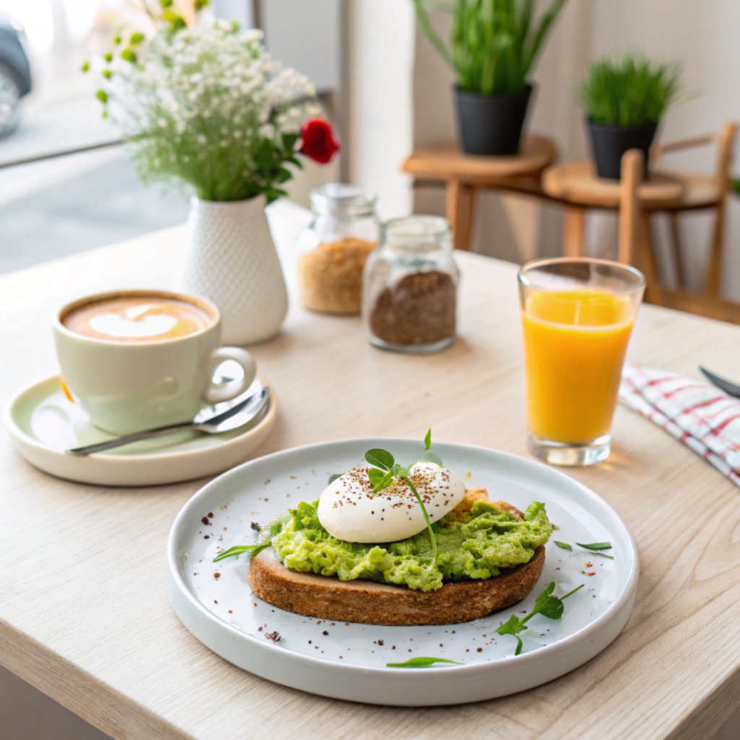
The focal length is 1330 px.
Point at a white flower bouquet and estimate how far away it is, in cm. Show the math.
Location: (212, 109)
Edge pixels: (85, 64), (327, 160)
Apparent size = sqrt((327 - 85)^2 + (160 - 64)^2) = 260 px
Actual size: about 17.3 cm
Distance = focal length * actual size / apparent size = 1330 * 17.3 / 260 = 88.5 cm
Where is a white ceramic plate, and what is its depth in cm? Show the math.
Location: (378, 646)
Edge pixels: (171, 576), (634, 594)
Apparent size = sqrt((634 - 171)^2 + (594 - 576)^2) = 463 px
Actual size: about 21.7 cm
Distance = focal length * actual size / apparent size = 1330 * 21.7 / 463 = 62.3 cm
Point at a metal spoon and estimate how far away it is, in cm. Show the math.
Location: (197, 423)
Edge pixels: (69, 454), (267, 404)
Apparent size = sqrt((267 - 69)^2 + (454 - 404)^2) = 204 px
Actual size: about 12.1 cm
Distance = focal length * actual size / apparent size = 1330 * 12.1 / 204 = 78.9 cm
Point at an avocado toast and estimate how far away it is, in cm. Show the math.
Location: (397, 597)
Edge pixels: (259, 597), (542, 571)
Apparent size = sqrt((542 - 259)^2 + (597 - 571)^2) = 284 px
Actual size: about 13.3 cm
Distance = focal length * actual size / apparent size = 1330 * 13.3 / 284 = 62.3 cm
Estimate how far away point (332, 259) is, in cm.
97.1
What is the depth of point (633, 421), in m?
0.82
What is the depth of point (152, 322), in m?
0.79
